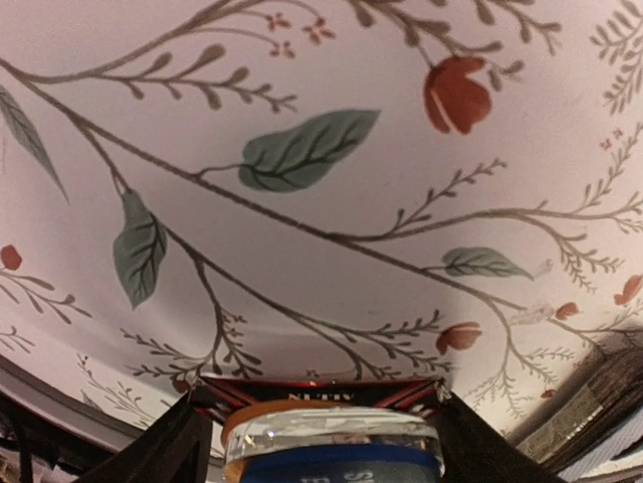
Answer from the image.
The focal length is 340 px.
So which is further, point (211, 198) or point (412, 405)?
Point (412, 405), I'd say.
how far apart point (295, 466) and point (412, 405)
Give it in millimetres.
roughly 35 millimetres
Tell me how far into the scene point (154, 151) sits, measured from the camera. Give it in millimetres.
Roughly 52 millimetres from the viewpoint.
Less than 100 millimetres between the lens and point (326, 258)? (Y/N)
Y
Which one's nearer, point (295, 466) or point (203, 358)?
Point (295, 466).
